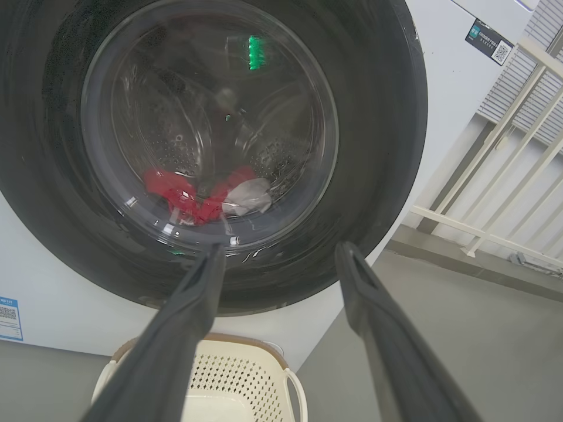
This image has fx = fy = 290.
How far away from the viewer does the pale railing at (549, 146) sit?

117.9 cm

camera to the point at (353, 362) distance pls

74.3 cm

Distance from camera: which is greater, the point at (414, 293) or the point at (271, 381)?

The point at (414, 293)

Estimate the camera's range to the point at (129, 140).

40.2 cm

So how far away from us is the point at (60, 133) in this picture?

30.4 cm

camera to the point at (522, 346) distance pls

106.1 cm

Range to the point at (277, 208)?

45.5 cm

